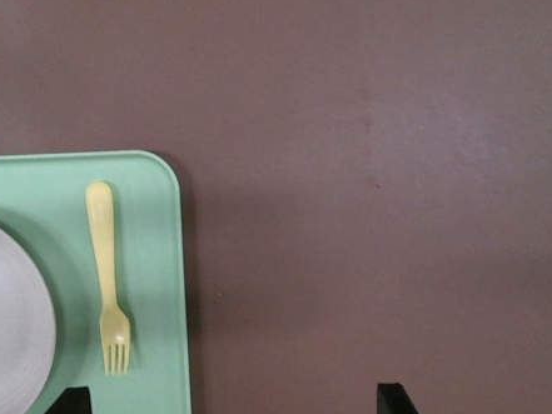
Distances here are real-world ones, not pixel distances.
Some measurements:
**Question:** For the log: distance between pixel (249, 103) and pixel (448, 198)?
**Answer:** 18 centimeters

**Question:** Report the depth value at pixel (278, 25).
**Answer:** 39 centimeters

**Question:** Tell me the distance from the camera to pixel (249, 103).
**Answer:** 39 centimeters

**Question:** What's the z-distance of pixel (215, 148) from the camera?
**Answer:** 40 centimeters

**Question:** Tell me the distance from the viewpoint to pixel (451, 390).
**Answer:** 40 centimeters

